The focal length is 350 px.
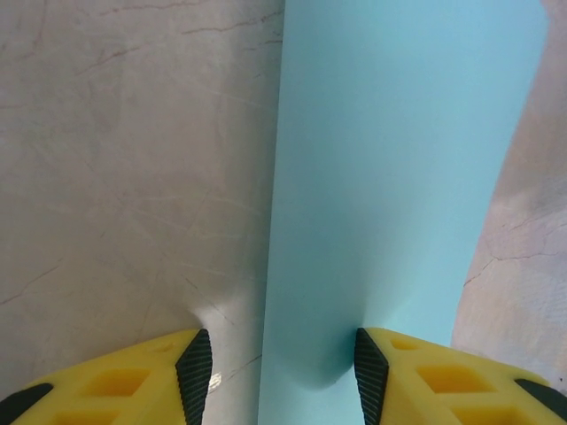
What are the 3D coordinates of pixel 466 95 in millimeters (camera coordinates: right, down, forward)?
(66, -42, 122)

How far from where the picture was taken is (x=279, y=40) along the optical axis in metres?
0.08

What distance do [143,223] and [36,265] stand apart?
0.068ft

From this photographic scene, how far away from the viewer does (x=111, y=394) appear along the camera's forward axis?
2.76 inches

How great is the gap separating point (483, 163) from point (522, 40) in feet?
0.15

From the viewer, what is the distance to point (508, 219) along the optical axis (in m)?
0.17

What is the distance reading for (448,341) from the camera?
0.574 ft

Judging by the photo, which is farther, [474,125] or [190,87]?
[474,125]

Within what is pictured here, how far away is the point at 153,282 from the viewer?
0.08 meters

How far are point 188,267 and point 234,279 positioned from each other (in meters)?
0.01

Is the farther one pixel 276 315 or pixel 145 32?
pixel 276 315

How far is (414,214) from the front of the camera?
125 mm

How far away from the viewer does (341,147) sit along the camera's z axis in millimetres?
97

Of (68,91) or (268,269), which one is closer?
(68,91)

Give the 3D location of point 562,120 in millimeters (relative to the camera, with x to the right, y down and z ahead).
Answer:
(141, -46, 171)

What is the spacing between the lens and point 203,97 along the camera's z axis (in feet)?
0.24

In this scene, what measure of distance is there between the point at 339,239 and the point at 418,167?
0.129 ft

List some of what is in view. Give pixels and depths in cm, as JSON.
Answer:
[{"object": "sheet", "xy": [390, 178], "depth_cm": 11.1}]
